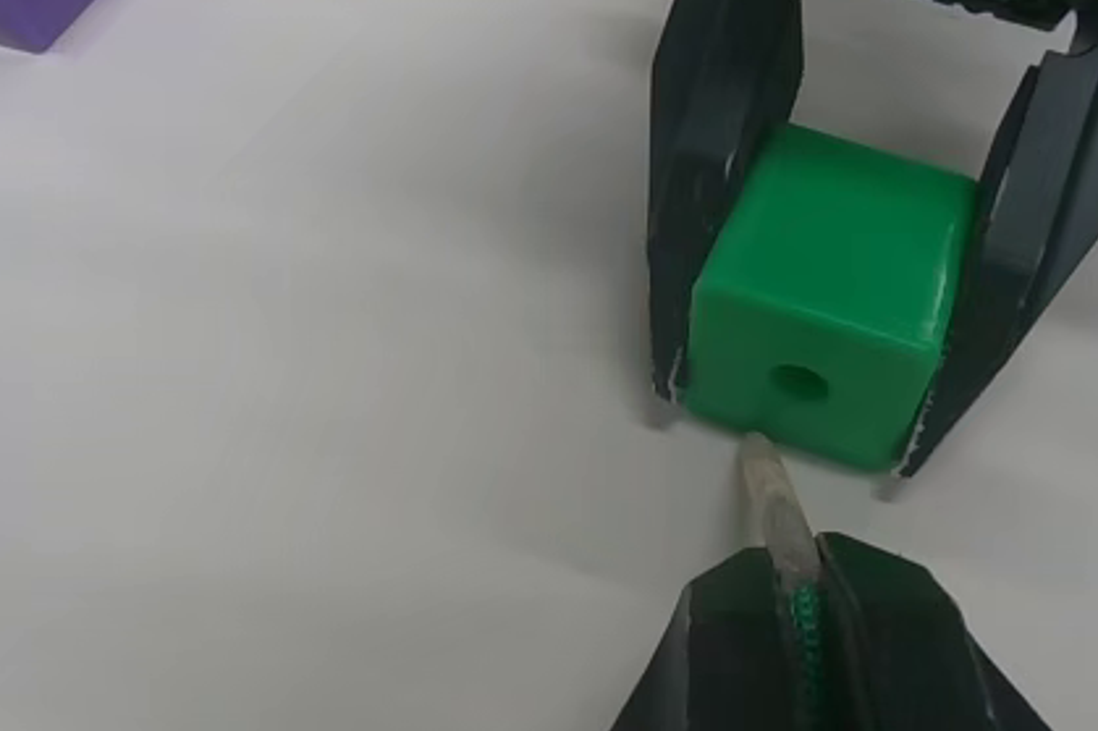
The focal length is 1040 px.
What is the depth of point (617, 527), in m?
0.132
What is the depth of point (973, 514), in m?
0.140
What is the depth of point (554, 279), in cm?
15.3
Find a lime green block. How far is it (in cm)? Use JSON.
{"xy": [821, 302], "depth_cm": 12.1}
